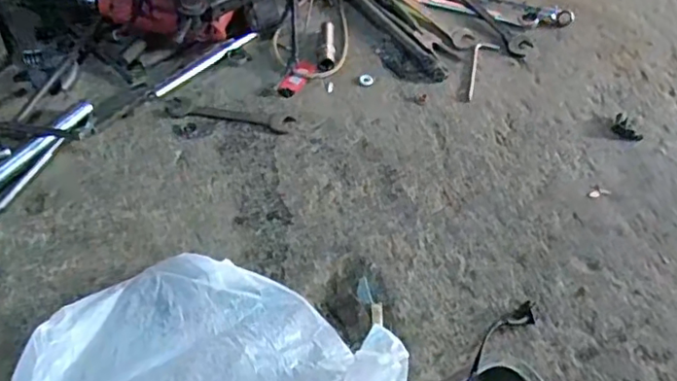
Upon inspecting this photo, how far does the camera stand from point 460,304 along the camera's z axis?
0.598 m

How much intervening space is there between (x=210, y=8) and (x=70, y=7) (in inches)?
9.13

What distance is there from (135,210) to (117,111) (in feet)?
0.505

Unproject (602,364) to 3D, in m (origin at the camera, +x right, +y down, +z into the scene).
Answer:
(0.262, 0.173, 0.568)

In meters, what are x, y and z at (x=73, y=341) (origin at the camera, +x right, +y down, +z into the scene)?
(-0.225, 0.128, 0.486)

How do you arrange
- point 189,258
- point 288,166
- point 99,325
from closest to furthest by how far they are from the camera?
point 99,325, point 189,258, point 288,166

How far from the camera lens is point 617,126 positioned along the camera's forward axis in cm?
74.9

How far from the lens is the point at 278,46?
79.7 cm

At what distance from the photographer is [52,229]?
24.15 inches

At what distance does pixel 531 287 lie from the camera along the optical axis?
0.614m

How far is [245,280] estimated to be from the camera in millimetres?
574

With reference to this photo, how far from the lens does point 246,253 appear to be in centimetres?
61.4

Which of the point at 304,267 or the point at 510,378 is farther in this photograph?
the point at 304,267

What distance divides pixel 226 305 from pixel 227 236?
0.095 metres

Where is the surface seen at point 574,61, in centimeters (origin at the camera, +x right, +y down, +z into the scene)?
(33.8, -18.5, 82.3)

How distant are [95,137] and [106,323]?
264mm

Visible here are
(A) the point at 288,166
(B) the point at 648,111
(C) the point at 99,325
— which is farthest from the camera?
(B) the point at 648,111

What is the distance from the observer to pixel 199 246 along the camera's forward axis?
0.614m

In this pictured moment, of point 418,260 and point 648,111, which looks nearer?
point 418,260

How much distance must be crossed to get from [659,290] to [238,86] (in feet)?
1.809

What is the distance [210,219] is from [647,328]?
0.477 metres

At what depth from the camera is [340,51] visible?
78.9 centimetres

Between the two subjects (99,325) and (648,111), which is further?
(648,111)
